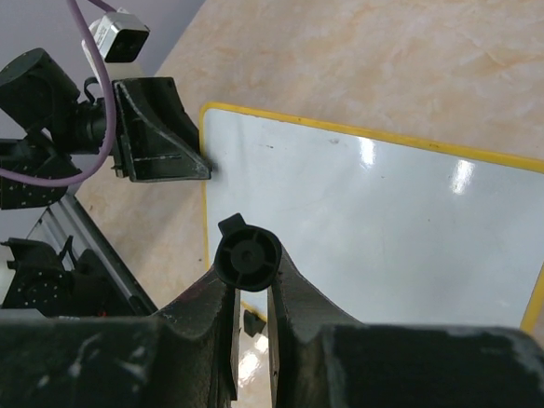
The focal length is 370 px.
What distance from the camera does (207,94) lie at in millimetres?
601

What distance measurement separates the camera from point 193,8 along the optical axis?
2.465 ft

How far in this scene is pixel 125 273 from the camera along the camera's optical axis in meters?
0.55

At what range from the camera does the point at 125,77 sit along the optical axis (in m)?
0.35

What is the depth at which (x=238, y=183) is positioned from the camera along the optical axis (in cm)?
34.5

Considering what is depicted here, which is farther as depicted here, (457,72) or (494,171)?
(457,72)

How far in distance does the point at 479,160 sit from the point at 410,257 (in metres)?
0.08

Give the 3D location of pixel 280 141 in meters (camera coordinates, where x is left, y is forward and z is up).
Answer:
(-0.007, 0.295, 0.051)

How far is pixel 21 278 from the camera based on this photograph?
1.380 feet

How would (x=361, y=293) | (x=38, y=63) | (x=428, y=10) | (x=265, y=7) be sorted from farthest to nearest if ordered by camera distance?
(x=265, y=7), (x=428, y=10), (x=38, y=63), (x=361, y=293)

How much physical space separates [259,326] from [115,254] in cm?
31.7

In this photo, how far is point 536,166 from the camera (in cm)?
18.5

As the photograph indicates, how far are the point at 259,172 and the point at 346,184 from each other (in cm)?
8.8

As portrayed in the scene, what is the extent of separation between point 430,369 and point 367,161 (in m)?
0.23

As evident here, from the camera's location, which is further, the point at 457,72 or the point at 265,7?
the point at 265,7

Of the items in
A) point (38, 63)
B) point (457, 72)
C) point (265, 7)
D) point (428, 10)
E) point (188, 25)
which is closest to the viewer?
point (38, 63)

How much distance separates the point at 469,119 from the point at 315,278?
0.22m

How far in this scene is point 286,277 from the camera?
0.11 metres

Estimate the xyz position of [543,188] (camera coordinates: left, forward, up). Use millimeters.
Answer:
(-138, 186, 8)

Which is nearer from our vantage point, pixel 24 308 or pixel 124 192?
pixel 24 308

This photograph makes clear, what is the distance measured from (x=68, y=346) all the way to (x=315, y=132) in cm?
25.1

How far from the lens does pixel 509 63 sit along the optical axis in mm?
362

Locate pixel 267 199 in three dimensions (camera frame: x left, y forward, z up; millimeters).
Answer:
(4, 324, 4)
